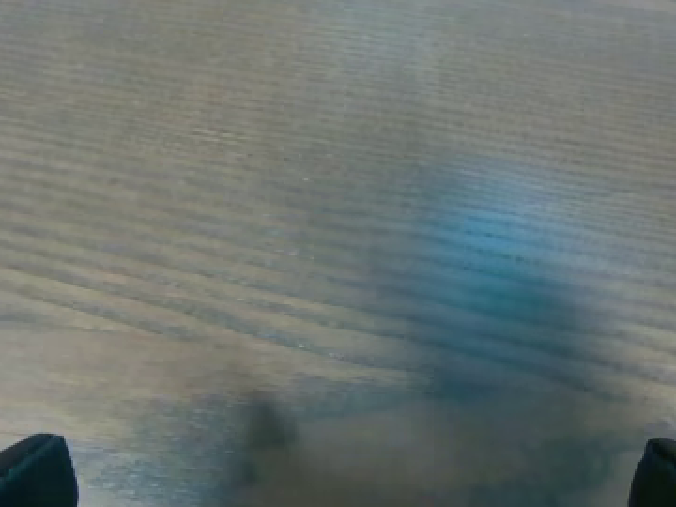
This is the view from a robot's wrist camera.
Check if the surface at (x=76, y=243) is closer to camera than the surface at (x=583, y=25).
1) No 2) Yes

2) Yes

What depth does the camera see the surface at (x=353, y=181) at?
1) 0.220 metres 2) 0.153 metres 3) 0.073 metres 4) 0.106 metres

1) 0.220 metres

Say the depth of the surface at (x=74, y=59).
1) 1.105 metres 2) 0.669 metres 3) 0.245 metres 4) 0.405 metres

3) 0.245 metres

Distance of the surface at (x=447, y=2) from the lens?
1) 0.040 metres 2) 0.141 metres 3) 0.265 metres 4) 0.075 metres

3) 0.265 metres

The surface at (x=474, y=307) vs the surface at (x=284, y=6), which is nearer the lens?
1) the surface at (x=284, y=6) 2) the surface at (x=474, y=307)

2) the surface at (x=474, y=307)

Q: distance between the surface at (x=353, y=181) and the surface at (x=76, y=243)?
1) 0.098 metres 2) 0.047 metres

1) 0.098 metres

